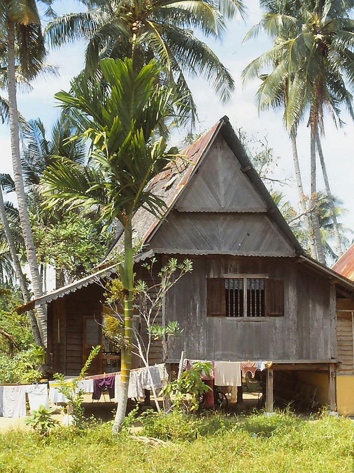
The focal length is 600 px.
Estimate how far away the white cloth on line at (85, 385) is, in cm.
1279.7
